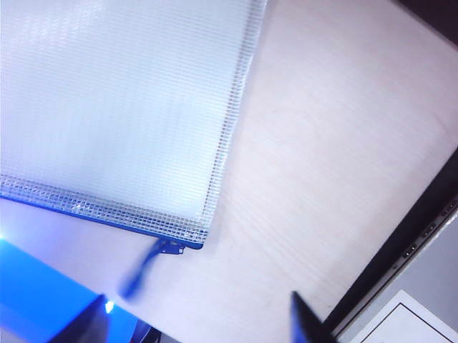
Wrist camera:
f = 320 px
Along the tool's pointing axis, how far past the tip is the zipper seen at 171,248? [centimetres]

About 12.7 cm.

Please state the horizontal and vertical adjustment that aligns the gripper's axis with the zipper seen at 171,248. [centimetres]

Left 4.3 cm / down 10.8 cm.

